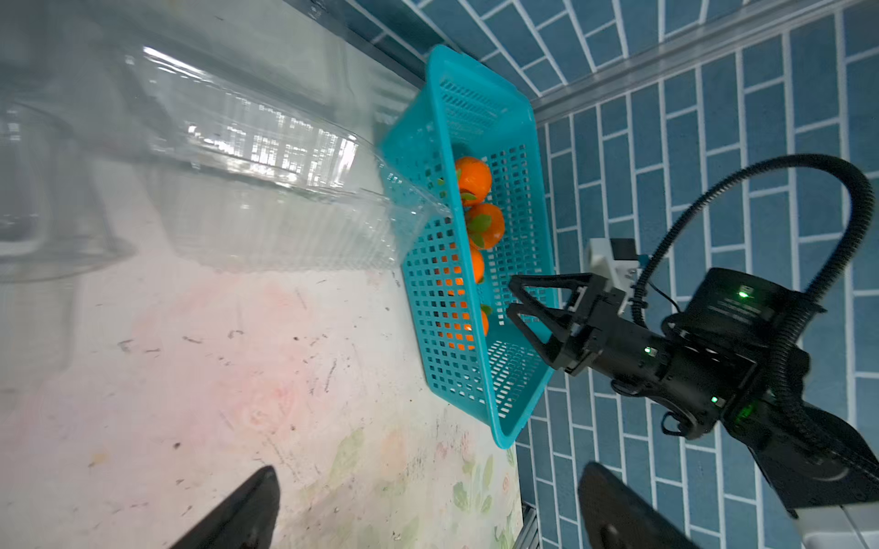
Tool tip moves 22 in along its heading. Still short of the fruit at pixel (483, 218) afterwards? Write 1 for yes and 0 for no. 0
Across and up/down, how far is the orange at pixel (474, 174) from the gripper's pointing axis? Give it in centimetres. Right by 5.6 cm, then up by 3.6 cm
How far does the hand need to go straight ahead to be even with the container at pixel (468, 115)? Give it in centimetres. Roughly 37.1 cm
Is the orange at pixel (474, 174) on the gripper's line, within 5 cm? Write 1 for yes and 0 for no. 0
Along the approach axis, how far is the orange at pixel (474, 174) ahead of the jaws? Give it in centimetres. Roughly 34.8 cm
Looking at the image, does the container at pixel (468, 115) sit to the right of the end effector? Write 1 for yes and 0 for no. 1
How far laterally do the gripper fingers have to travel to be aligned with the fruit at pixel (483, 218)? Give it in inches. Right by 2.7 in
